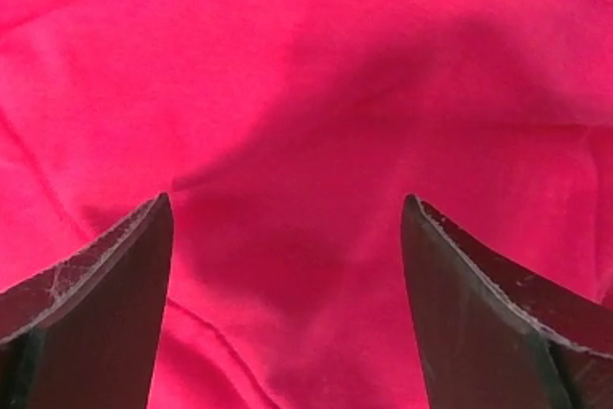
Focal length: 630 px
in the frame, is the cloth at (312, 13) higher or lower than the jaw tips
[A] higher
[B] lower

A

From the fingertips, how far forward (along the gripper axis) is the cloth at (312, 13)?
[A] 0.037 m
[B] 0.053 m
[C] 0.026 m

A

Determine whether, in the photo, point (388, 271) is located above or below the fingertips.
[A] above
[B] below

B

